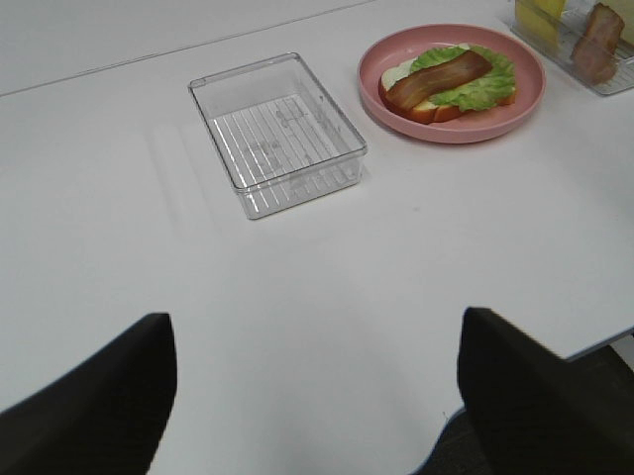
Question: How far off is the sandwich at (452, 81) from whoever took this picture? Roughly is fine.
Answer: Approx. 546 mm

Question: Length of the straight line joining the sandwich at (452, 81) and the pink plate at (403, 45)? Roughly is fine.
Answer: Approx. 115 mm

Question: Please tell me how long the sandwich at (452, 81) is. Roughly is fine.
Answer: Approx. 155 mm

